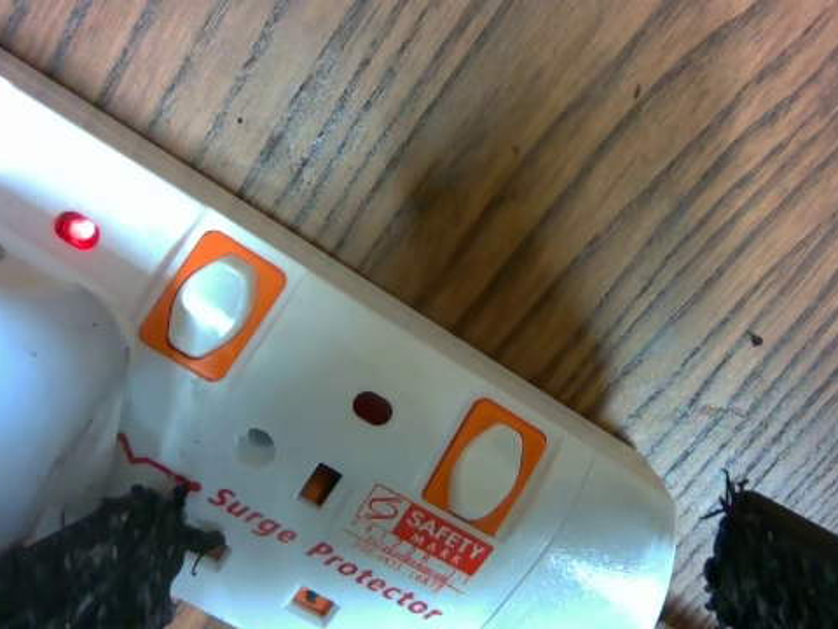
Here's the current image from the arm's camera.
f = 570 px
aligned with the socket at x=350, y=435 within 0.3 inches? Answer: no
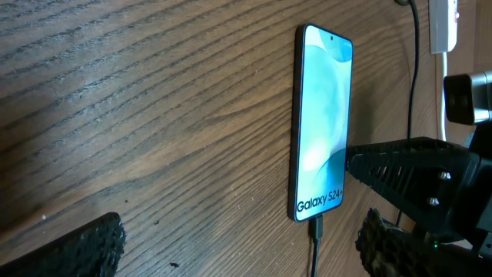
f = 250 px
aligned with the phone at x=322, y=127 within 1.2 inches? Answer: no
